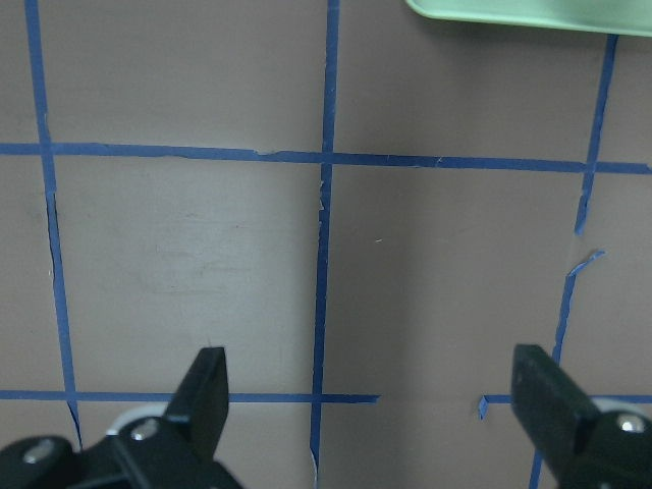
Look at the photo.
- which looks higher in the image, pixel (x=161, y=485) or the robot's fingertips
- the robot's fingertips
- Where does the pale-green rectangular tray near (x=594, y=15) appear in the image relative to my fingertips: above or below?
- above
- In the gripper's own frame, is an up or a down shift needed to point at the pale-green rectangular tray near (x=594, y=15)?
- up
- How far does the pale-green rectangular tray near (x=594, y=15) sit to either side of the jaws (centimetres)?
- right by 20.0 centimetres
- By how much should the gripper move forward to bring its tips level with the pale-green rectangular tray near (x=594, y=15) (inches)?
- 11.2 inches
